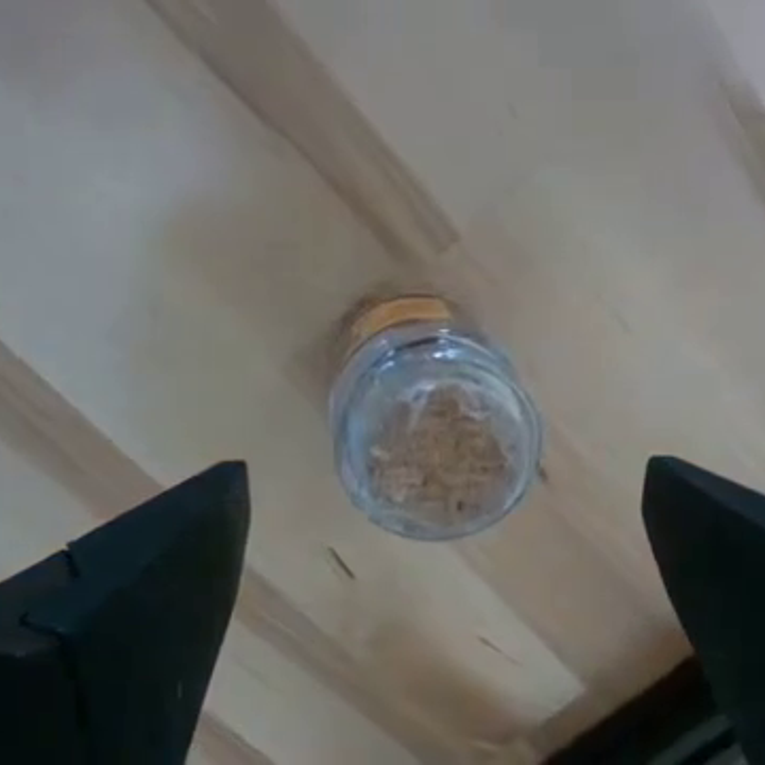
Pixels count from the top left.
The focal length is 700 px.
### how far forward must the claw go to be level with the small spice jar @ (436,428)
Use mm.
about 14 mm

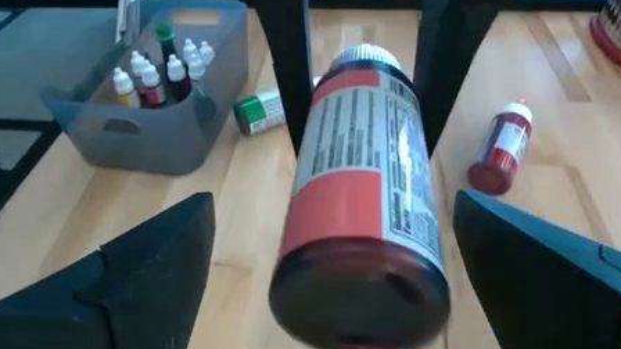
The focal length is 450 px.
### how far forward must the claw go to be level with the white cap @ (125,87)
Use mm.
about 349 mm

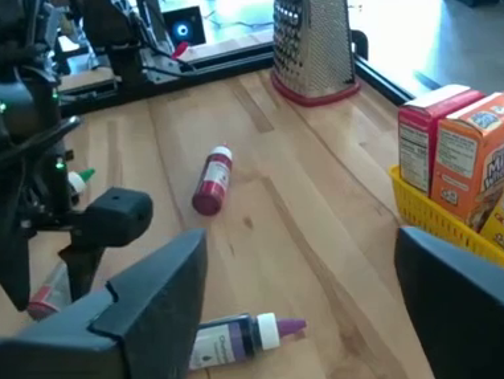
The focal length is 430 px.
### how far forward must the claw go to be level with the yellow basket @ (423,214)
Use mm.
about 283 mm

